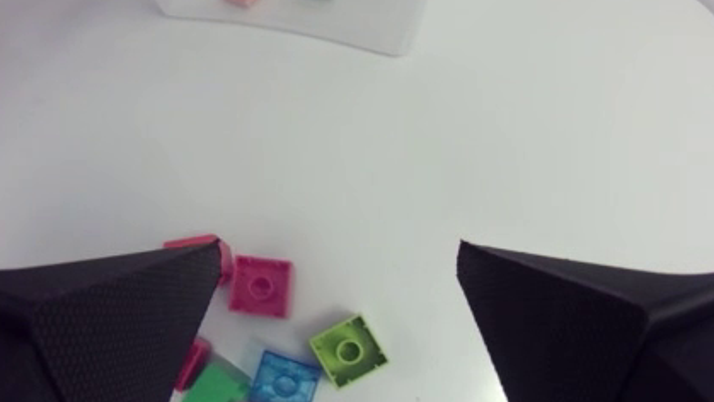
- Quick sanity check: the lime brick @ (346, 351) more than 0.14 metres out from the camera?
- Yep
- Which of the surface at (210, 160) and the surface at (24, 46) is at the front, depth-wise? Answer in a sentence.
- Comparing how far the surface at (210, 160) and the surface at (24, 46) are from the camera, the nearer is the surface at (210, 160).
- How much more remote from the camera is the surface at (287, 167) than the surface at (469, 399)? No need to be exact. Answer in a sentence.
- The surface at (287, 167) is more remote from the camera than the surface at (469, 399) by 0.05 metres.
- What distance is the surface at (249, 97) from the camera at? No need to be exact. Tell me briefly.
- The depth of the surface at (249, 97) is 0.26 metres.
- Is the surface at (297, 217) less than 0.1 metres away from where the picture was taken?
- Nope
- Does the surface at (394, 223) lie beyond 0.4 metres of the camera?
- Nope
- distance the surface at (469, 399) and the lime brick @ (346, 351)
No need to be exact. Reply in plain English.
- Straight-line distance, the surface at (469, 399) to the lime brick @ (346, 351): 0.08 metres.
